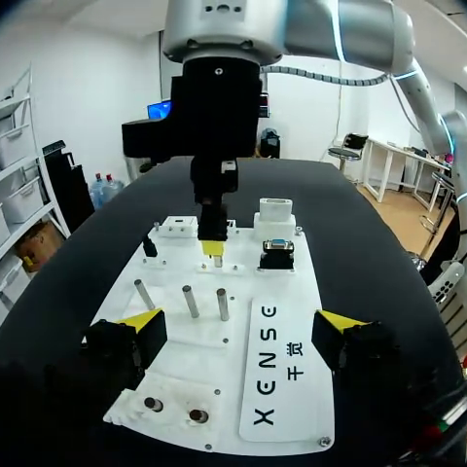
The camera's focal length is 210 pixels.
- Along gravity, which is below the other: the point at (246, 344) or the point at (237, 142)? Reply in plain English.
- Of the point at (246, 344) and the point at (237, 142), the point at (246, 344) is lower.
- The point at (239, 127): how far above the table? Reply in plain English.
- Relative to the table, the height of the point at (239, 127) is 6.7 in.
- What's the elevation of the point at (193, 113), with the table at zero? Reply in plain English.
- Relative to the table, the height of the point at (193, 113) is 7.3 in.
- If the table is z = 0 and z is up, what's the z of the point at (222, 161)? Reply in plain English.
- Relative to the table, the height of the point at (222, 161) is 5.7 in.
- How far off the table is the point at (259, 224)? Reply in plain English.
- Relative to the table, the height of the point at (259, 224) is 1.2 in.
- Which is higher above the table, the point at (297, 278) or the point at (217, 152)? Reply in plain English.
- Of the point at (297, 278) and the point at (217, 152), the point at (217, 152) is higher.
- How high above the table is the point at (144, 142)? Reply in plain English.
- Measured up from the table, the point at (144, 142) is at 6.6 in.
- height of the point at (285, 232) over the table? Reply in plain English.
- Measured up from the table, the point at (285, 232) is at 0.9 in.
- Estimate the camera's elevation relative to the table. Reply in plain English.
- The camera is 7.2 in above the table.
